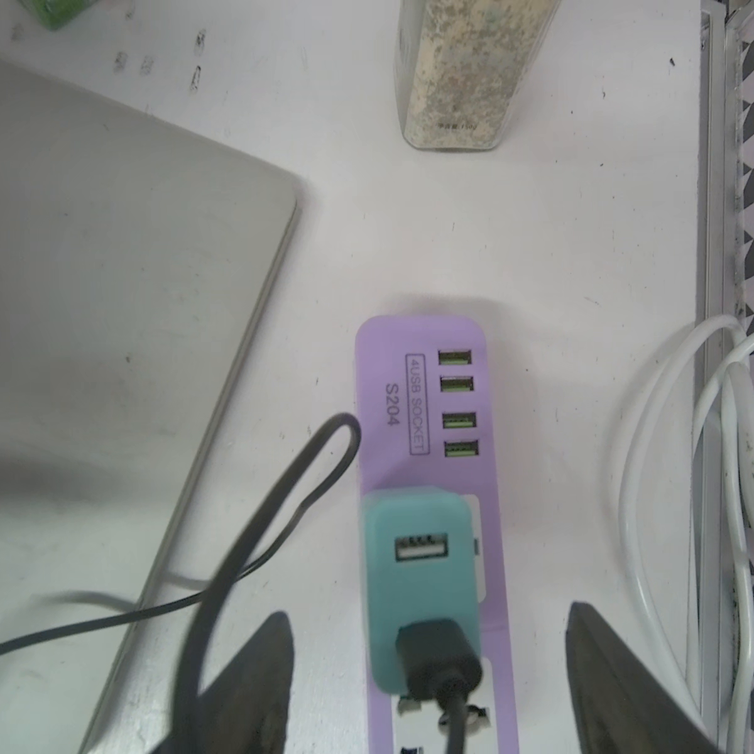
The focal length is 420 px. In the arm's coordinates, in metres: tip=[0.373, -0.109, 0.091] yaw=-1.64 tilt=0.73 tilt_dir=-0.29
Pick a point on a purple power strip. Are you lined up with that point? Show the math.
Purple power strip: pixel (403, 404)
Spot straight below the gripper: (369, 576)
Gap right in the picture ≈ 0.006 m
Gap up in the picture ≈ 0.059 m
Picture right, in the arm's axes = (cos(yaw), sin(yaw)) = (cos(-1.64), sin(-1.64)) = (-0.069, -0.998)
Picture up, in the arm's axes = (-sin(yaw), cos(yaw)) = (0.998, -0.069)
Move = gap right × picture right + gap up × picture up = 0.006 × (-0.069, -0.998) + 0.059 × (0.998, -0.069) = (0.058, -0.010) m
Target = tip + move = (0.373, -0.109) + (0.058, -0.010) = (0.431, -0.119) m
Length of the move = √(0.058² + (-0.010)²) = 0.059 m
Lined up (within 0.02 m)? 0.059 ≥ 0.02, so no
